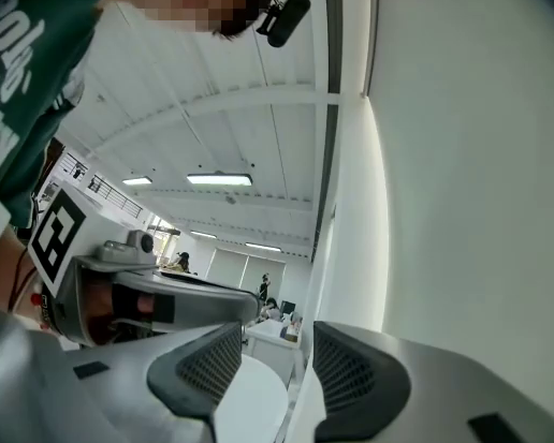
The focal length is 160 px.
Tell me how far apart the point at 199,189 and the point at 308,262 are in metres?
3.22

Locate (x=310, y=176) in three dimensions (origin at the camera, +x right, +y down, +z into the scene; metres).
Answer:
(0.489, -0.663, 2.338)

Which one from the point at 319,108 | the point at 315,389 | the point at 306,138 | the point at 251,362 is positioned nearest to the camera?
the point at 315,389

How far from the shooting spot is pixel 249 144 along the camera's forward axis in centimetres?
206.4

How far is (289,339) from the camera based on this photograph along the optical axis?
46.76 inches

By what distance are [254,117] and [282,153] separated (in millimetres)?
582

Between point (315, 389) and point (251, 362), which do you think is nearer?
point (315, 389)

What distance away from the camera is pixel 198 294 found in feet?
0.31

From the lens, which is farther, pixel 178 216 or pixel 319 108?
pixel 178 216

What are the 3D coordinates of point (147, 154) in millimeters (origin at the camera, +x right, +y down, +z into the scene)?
(-2423, -1317, 2555)

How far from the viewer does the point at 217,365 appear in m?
0.07

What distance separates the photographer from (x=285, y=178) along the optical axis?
251.4 centimetres

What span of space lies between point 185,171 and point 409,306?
347.0 centimetres

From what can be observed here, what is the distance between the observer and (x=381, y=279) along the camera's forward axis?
16.90 inches

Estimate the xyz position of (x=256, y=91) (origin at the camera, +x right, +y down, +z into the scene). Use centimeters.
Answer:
(-20.0, -125.7, 137.6)

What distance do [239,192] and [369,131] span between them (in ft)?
8.76

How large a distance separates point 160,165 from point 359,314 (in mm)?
3765

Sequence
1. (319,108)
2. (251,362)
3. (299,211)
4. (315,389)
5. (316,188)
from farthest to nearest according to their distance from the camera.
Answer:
(299,211) → (316,188) → (319,108) → (251,362) → (315,389)

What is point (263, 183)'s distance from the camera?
2.75 metres

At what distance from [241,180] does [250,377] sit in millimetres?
2207

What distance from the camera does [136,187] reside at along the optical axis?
12.265ft

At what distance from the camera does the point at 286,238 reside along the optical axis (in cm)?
419.7
